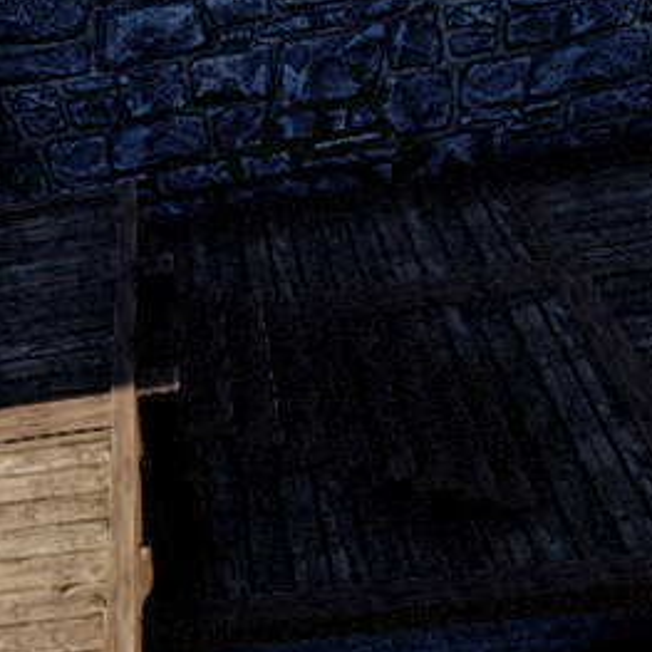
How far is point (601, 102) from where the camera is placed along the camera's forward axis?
11112mm

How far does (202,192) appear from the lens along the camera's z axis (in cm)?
1072

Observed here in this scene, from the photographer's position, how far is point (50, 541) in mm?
4434

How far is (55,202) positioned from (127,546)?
13.5 feet

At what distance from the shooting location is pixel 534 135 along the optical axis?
11.2 m

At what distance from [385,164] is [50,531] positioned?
762cm

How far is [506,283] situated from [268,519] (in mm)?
3978

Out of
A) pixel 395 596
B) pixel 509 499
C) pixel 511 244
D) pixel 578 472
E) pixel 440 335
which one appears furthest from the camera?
pixel 511 244

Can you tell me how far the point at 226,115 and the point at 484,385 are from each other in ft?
15.3

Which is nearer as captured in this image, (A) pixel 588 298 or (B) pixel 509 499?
(B) pixel 509 499

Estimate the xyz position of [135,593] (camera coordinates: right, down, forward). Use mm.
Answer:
(-1060, 1498, 4173)

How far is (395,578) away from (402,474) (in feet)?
3.09

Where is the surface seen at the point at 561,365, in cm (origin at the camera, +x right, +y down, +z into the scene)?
(219, 47, 845)

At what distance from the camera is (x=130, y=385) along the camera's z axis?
214 inches

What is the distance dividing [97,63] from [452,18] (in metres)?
3.97

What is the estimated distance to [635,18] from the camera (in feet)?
34.6

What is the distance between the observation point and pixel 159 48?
9545 millimetres

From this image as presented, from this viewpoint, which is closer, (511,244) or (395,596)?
(395,596)

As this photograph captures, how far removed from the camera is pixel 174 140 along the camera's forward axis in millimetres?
10223

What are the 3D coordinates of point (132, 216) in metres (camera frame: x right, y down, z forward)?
(-1.74, -0.94, 7.11)

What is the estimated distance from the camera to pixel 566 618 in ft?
25.6

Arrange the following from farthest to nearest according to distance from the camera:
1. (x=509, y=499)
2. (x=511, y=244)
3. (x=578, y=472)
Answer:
1. (x=511, y=244)
2. (x=578, y=472)
3. (x=509, y=499)

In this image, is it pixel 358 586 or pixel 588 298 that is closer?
pixel 358 586
